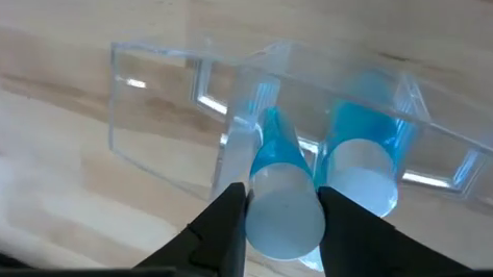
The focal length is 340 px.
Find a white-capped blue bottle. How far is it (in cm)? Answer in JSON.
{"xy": [285, 220], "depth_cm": 9.0}
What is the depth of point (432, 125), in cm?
18.8
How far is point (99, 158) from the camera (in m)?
0.29
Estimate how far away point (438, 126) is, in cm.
18.7
